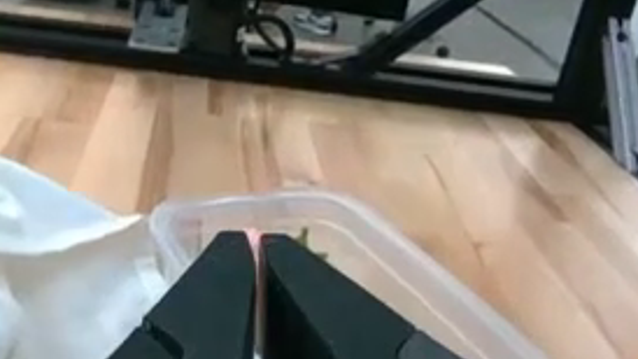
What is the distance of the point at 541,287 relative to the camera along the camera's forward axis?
0.50m

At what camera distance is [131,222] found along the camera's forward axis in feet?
1.19

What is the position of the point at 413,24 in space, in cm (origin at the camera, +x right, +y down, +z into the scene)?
(8.8, -15.2, 75.4)

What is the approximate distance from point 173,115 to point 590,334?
0.34 metres

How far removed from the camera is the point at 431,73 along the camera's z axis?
787 mm

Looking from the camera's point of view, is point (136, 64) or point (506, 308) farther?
point (136, 64)

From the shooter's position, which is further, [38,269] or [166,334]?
[38,269]

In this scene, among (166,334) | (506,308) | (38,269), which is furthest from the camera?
(506,308)

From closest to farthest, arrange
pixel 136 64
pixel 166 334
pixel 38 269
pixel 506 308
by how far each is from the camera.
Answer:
pixel 166 334, pixel 38 269, pixel 506 308, pixel 136 64

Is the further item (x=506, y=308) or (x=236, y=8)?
(x=236, y=8)

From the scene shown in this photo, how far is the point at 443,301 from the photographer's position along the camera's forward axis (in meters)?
0.38

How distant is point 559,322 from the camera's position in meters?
0.47

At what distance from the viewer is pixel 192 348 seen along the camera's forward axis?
0.07 m

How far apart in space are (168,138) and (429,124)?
0.25 m

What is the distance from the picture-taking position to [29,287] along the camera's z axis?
0.32 m

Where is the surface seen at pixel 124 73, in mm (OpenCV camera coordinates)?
(-180, -98, 676)

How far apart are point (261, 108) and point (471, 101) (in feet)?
0.72

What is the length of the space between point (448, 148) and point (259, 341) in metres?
0.58

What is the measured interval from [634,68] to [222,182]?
0.44m

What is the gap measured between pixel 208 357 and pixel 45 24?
72.1 cm

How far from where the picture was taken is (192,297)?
0.269 feet

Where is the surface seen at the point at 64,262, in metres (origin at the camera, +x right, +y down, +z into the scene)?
(-0.116, 0.038, 0.332)

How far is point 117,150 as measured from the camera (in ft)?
1.78
